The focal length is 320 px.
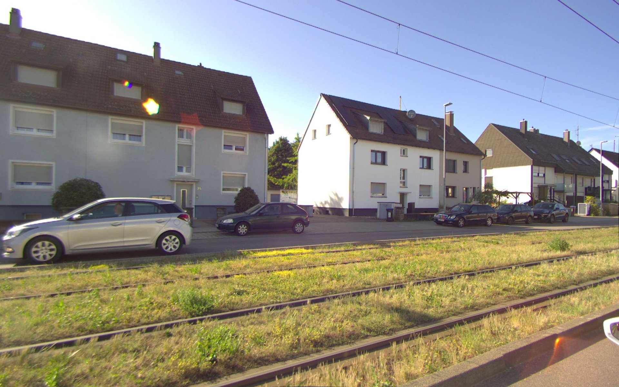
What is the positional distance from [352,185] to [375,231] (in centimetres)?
1197

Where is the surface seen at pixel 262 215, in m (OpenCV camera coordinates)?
(-2.13, 0.82, 13.61)

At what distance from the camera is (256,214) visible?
1345 centimetres

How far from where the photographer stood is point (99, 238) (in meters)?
7.49

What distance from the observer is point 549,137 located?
54.0 m

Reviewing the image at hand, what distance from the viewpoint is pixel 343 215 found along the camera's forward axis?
2733cm

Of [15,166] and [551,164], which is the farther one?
[551,164]

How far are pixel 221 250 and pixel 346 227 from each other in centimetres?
918

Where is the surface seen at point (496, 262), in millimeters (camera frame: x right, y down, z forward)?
(4340, 1509, 7483)

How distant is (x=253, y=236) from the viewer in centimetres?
1324

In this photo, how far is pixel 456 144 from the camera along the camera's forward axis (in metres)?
35.4

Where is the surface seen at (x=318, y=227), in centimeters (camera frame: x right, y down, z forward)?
(37, 161, 1689)

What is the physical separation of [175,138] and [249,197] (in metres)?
6.25

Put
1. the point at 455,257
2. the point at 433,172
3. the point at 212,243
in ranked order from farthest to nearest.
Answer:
the point at 433,172 → the point at 212,243 → the point at 455,257

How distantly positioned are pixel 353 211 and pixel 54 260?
2247 cm

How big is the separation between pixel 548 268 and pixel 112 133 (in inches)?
860

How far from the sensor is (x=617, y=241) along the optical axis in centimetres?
1148

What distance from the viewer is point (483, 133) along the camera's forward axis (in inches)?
1878

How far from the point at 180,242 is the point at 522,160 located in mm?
47011

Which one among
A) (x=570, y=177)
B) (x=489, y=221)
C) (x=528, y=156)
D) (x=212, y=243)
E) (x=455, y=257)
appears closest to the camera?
(x=455, y=257)

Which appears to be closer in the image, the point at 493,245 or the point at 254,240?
the point at 493,245

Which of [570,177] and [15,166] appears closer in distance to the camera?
[15,166]

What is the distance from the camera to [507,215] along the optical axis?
76.0ft
